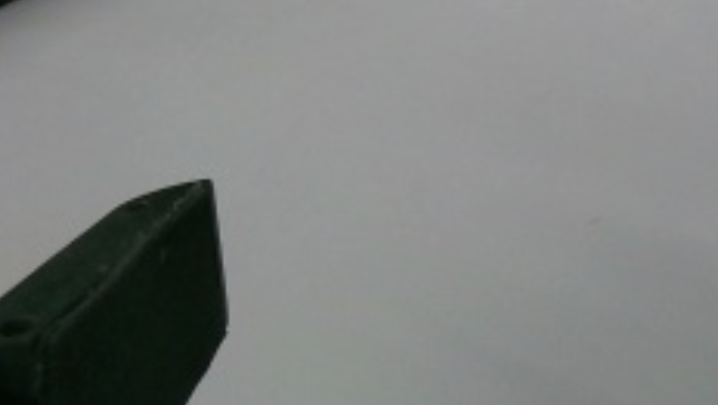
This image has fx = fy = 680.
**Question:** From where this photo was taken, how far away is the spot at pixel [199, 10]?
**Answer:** 16.8 inches

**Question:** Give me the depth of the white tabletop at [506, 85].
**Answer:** 12.4 inches

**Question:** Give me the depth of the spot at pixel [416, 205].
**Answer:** 10.6 inches

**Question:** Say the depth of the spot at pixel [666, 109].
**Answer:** 10.9 inches

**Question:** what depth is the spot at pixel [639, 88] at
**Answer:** 11.5 inches

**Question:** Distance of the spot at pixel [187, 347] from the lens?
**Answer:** 3.4 inches

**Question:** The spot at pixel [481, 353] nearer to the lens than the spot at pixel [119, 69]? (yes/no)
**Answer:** yes

